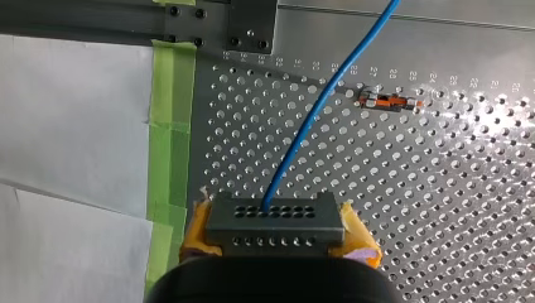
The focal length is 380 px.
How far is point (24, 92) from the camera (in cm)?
47.5
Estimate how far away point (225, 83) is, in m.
0.426
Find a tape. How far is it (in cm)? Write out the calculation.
Position in the image: (170, 95)
Endpoints: (148, 167), (189, 169)
Size in pixels = sqrt((189 - 148)**2 + (169 - 167)**2) = 41 px
Physical size ~ 5.1 cm
Depth = focal length * physical size / size in pixels = 380 * 5.1 / 41 = 47.3 cm
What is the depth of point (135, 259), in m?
0.492
